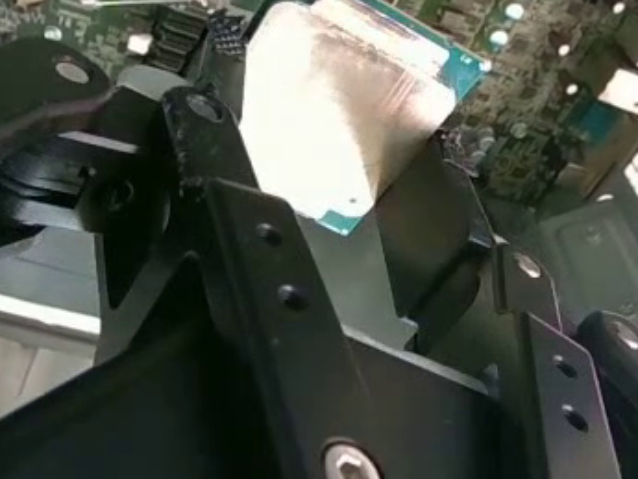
Is the spot at (x=577, y=102) at less than 30 cm from the camera? (Y/N)
N.
Give me the range from the camera to the spot at (x=19, y=230). Report lengths in centimetres. Reply in plain English.
Looks like 10.3 cm.
Looking at this photo, what's the depth of the spot at (x=502, y=270) in centimetres? Reply in plain English.
It's about 11.9 cm away.
